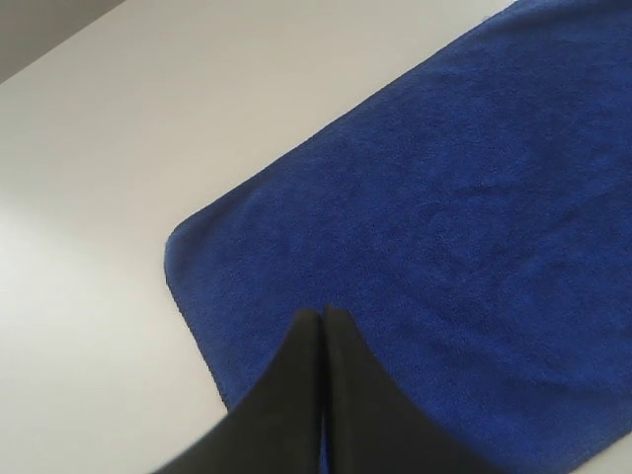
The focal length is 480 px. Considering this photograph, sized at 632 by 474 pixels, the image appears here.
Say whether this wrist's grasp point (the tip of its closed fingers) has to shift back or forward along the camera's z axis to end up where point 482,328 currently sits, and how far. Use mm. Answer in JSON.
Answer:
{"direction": "forward", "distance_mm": 188}

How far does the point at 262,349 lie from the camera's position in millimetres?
344

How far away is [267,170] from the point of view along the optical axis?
1.369ft

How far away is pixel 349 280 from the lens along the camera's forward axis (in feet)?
1.142

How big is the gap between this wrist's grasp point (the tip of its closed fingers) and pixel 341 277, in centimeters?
23.2

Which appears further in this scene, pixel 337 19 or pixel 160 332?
pixel 337 19

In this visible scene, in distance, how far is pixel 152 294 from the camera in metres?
0.398

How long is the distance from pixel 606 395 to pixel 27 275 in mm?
462

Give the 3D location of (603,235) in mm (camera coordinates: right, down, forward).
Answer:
(184, 13, 311)

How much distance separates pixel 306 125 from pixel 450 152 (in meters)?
0.130

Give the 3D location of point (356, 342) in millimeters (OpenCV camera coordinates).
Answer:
(8, 25, 95)

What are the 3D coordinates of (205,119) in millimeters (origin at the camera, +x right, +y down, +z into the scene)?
(-104, -92, 469)

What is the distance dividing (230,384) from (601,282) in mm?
250

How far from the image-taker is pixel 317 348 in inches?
3.73

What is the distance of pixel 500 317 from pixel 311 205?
0.525ft

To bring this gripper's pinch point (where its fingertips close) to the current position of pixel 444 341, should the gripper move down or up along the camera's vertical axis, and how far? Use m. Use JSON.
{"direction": "down", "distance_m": 0.049}

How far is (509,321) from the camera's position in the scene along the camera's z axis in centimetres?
30.4

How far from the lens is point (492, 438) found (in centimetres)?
28.2

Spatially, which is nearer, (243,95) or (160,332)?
(160,332)

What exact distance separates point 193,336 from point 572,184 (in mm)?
289

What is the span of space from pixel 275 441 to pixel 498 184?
313mm

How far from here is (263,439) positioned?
0.218ft

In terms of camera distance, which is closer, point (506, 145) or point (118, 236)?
point (506, 145)

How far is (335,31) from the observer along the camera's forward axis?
0.469m

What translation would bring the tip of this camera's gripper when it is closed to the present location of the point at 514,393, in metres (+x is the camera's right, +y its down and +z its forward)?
(0.116, 0.072, 0.167)
